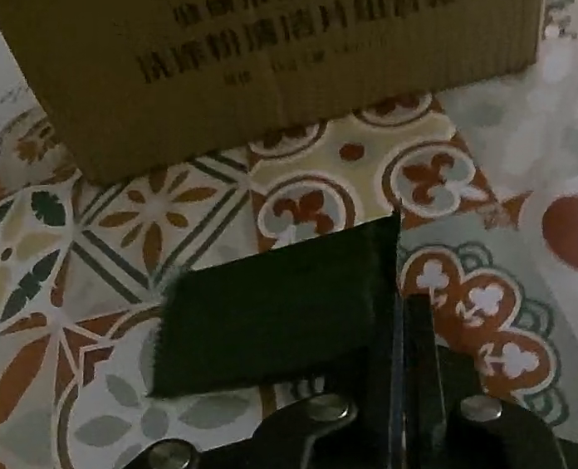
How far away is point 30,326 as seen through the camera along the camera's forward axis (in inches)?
7.79

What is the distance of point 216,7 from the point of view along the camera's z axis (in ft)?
0.58

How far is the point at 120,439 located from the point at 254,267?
0.08 meters

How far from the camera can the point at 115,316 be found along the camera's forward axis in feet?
0.62

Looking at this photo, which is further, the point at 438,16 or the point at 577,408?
the point at 438,16

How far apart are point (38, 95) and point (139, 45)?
52 millimetres

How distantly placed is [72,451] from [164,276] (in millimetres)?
77

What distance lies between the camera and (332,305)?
0.16 metres

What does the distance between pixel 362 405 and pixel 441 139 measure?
0.477 feet

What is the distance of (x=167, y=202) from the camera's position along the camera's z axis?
0.731ft

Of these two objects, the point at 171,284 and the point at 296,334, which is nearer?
the point at 296,334

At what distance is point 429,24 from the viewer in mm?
193

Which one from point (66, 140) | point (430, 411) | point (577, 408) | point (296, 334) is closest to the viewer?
point (430, 411)

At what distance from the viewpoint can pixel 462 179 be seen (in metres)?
0.19

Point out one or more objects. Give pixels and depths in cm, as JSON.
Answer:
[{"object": "dark packet", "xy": [276, 310], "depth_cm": 16.4}]

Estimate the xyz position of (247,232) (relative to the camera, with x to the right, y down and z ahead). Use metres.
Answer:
(-0.016, 0.000, 0.200)

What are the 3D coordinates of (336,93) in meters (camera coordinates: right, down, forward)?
(0.020, -0.062, 0.217)

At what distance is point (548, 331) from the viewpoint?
5.49 inches
